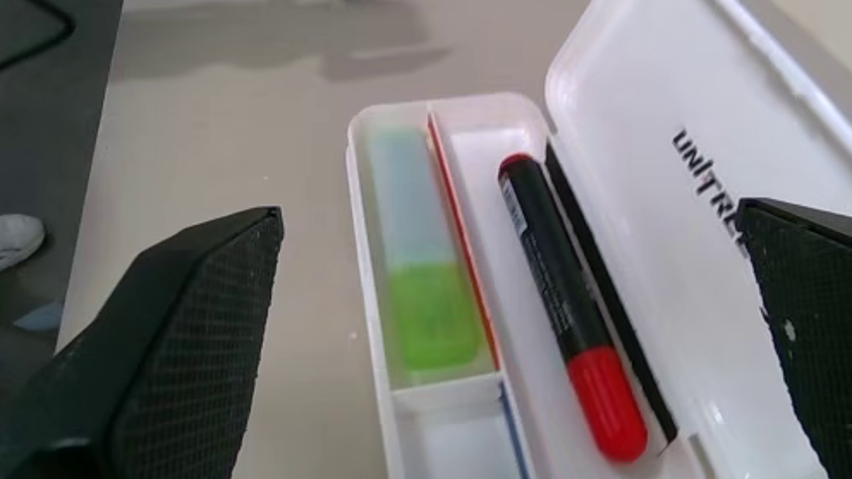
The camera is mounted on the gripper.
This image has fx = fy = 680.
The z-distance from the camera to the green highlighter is 23.9 cm.
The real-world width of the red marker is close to 1.6 cm.
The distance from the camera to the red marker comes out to 23.2 cm.
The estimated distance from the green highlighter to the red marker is 4.9 cm.
